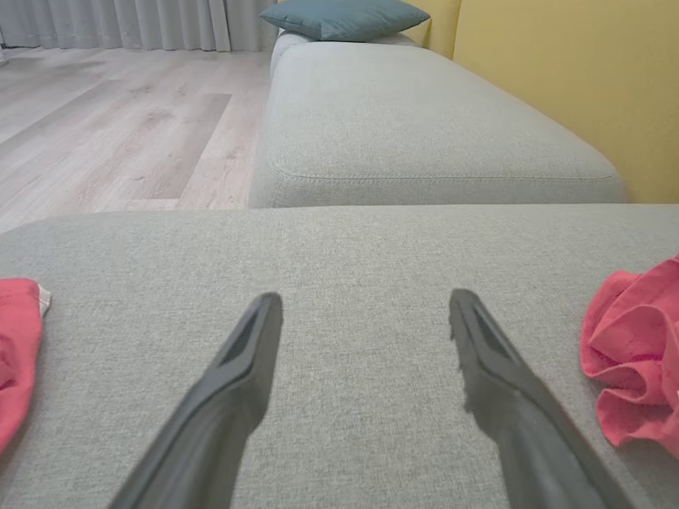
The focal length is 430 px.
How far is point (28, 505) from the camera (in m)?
0.168
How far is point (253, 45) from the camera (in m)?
3.318
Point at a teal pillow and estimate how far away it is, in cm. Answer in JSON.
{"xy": [343, 14], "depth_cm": 148.6}
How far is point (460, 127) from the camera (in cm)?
66.3
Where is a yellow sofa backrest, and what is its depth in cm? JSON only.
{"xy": [676, 65], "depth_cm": 59.4}
